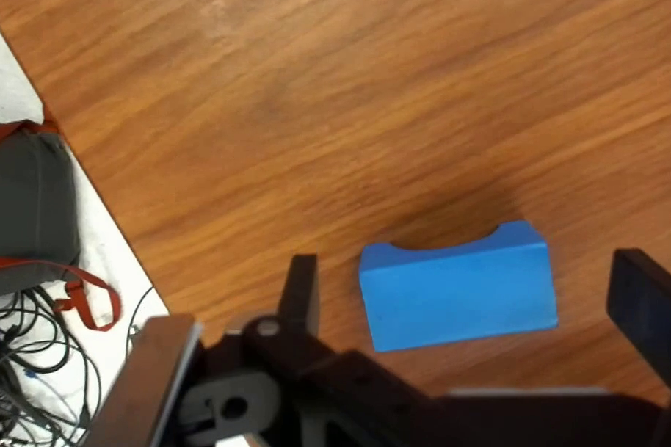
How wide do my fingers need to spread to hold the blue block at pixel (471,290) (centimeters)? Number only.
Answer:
3.2
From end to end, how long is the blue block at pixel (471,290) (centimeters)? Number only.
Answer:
6.2
